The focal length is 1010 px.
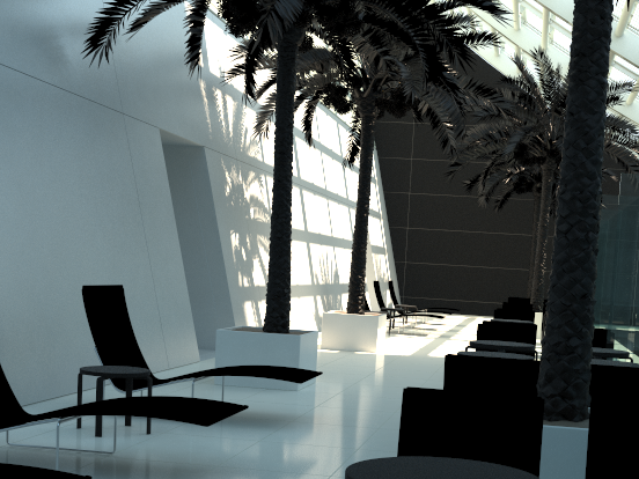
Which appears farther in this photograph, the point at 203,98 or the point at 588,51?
the point at 203,98

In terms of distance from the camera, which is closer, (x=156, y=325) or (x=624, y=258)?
(x=624, y=258)

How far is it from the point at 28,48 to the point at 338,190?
56.2 ft

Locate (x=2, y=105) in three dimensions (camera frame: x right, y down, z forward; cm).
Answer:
(-303, -125, 1034)

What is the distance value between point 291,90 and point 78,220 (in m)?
2.91

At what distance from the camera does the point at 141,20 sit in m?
13.6

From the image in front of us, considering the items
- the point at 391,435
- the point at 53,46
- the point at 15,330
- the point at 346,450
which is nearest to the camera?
the point at 346,450

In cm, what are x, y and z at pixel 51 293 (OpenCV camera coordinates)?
(-269, 56, 1047)

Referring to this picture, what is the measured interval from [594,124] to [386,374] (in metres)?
8.46

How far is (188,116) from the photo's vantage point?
52.6 ft

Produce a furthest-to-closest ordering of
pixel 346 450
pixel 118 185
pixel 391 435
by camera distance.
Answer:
1. pixel 118 185
2. pixel 391 435
3. pixel 346 450

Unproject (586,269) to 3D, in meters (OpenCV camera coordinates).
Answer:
(1.58, 0.17, 5.93)

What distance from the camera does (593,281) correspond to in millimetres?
5977

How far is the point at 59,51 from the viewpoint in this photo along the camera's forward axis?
11.9m

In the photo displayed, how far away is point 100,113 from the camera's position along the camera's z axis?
12.7 meters

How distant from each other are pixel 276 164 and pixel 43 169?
2.74m

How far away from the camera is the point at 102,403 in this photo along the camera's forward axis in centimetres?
706

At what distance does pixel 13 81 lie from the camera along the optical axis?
10659 mm

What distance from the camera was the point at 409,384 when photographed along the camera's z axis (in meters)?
12.9

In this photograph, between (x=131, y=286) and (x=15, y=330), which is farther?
(x=131, y=286)

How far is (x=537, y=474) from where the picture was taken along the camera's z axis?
4771 millimetres

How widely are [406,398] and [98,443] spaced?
11.7 feet

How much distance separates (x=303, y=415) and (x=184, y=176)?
7654 millimetres
